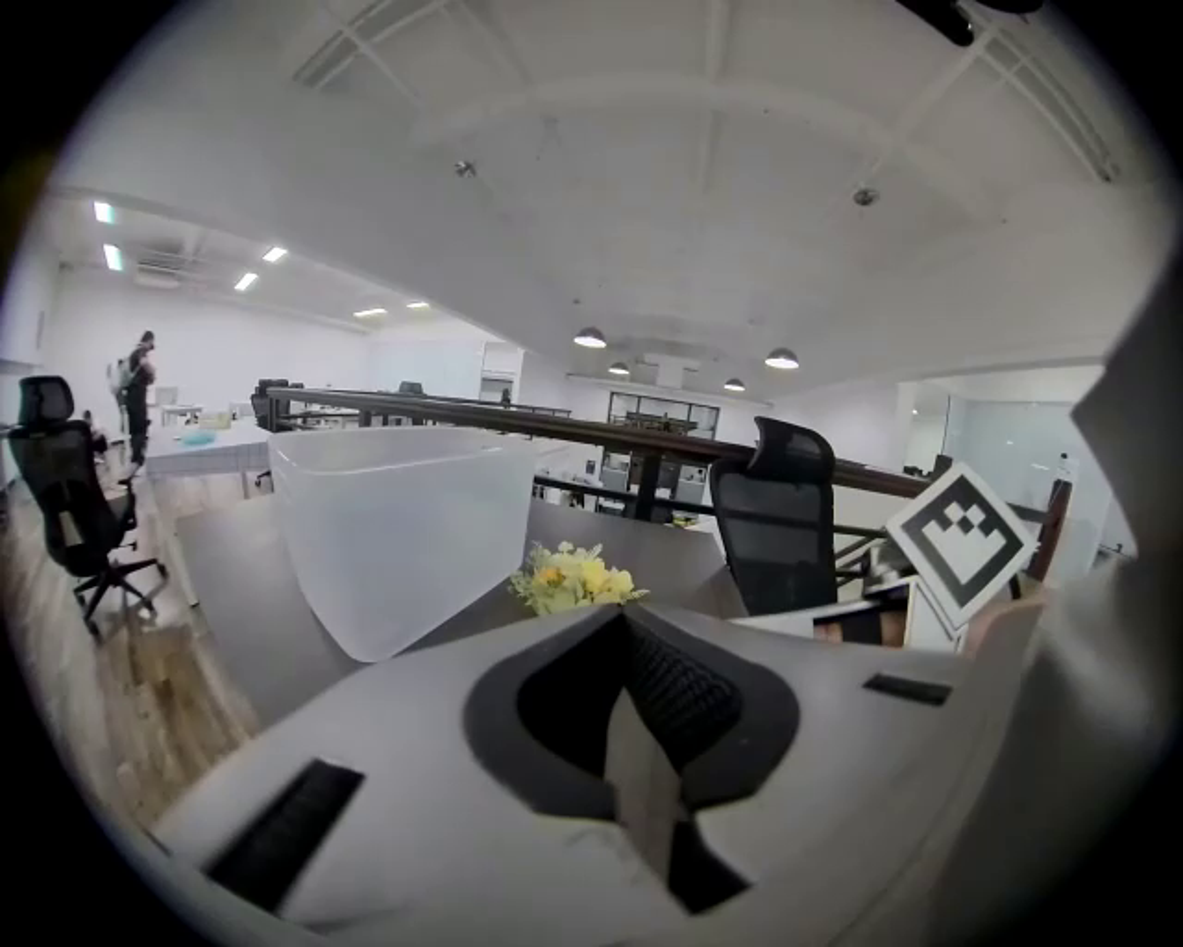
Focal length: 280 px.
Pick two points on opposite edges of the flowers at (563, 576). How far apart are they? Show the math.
Physical size ≈ 16.7 cm
Edge pixels: (509, 584), (619, 568)
Size in the image = √((619 − 509)² + (584 − 568)²) = 111 px
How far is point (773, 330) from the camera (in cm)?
442.4
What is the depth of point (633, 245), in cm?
319.8
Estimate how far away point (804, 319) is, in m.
3.79
